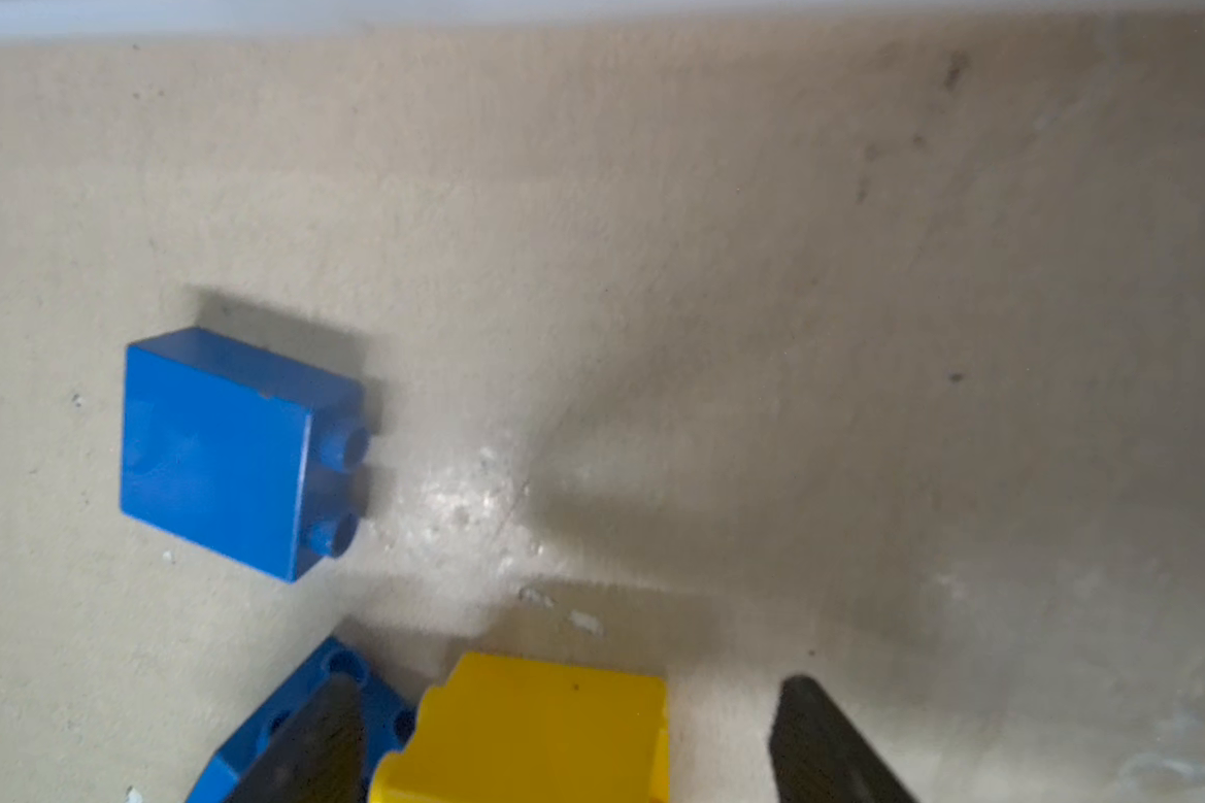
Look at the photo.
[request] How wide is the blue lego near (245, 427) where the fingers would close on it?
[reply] 4.3cm.
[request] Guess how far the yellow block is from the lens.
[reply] 10.1cm.
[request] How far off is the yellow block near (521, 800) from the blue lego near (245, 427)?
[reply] 7.1cm.
